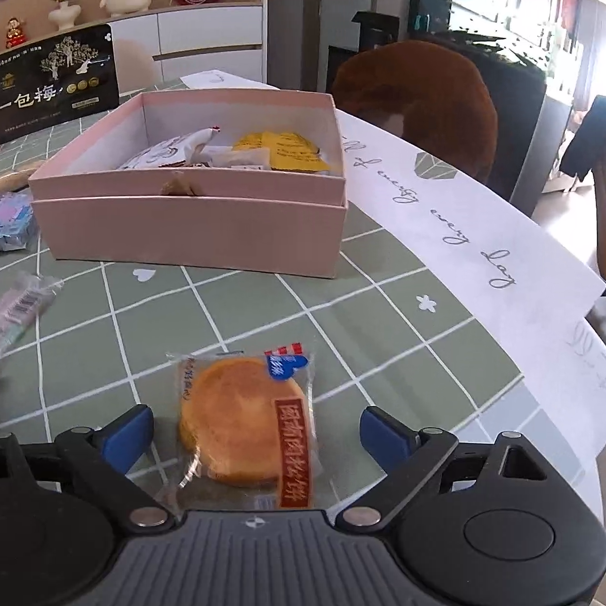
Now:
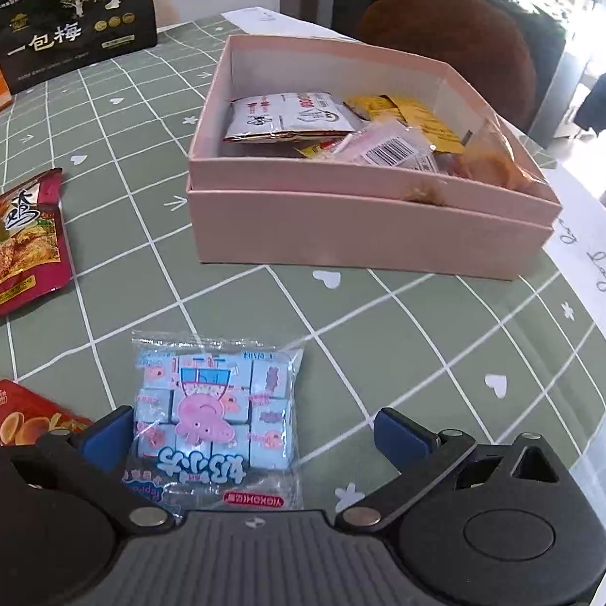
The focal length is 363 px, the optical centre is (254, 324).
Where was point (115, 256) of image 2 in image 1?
[14, 261]
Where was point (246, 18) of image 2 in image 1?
[199, 80]
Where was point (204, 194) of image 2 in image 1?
[48, 208]
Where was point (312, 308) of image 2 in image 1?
[121, 294]
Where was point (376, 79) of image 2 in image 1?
[260, 119]
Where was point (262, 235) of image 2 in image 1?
[91, 239]
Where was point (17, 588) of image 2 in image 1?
on the gripper
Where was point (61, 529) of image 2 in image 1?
on the gripper
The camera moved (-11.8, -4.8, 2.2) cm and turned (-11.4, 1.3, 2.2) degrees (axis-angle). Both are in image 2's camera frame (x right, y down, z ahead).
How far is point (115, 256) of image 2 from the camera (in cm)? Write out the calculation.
In image 1: (14, 261)
Lens distortion: too large to triangulate
Estimated depth ~ 20.0 cm
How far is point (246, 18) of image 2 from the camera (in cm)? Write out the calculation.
In image 1: (199, 80)
Lens distortion: too large to triangulate
Estimated depth ~ 43.4 cm
